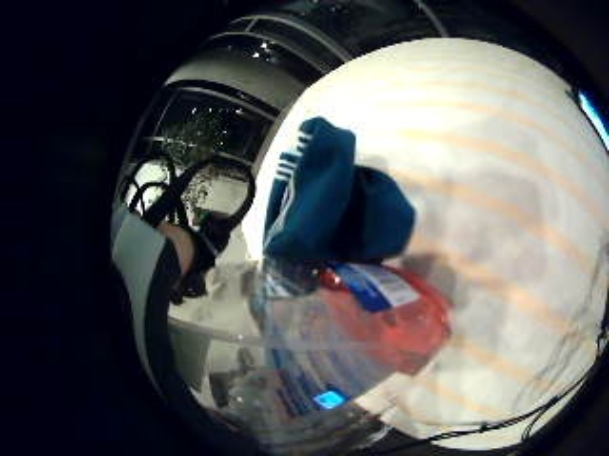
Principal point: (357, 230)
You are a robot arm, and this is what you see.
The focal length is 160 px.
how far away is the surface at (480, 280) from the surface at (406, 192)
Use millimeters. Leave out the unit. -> 114
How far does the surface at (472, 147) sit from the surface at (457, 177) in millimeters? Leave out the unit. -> 42
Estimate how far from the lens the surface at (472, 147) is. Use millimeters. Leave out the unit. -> 115
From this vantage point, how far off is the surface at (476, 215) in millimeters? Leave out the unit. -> 111
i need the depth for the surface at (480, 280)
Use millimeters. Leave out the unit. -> 101
